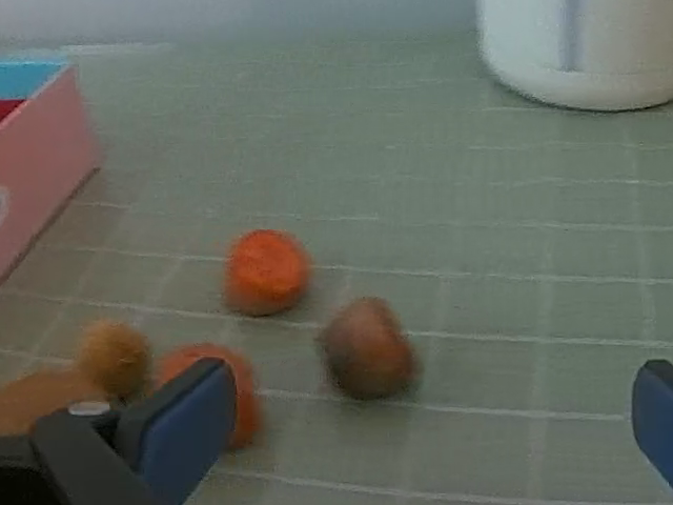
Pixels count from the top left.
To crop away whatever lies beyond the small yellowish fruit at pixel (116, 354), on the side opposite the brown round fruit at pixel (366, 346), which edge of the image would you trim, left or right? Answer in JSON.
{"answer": "left"}

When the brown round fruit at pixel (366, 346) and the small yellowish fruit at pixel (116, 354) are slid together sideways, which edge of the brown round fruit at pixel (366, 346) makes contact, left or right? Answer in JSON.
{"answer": "left"}

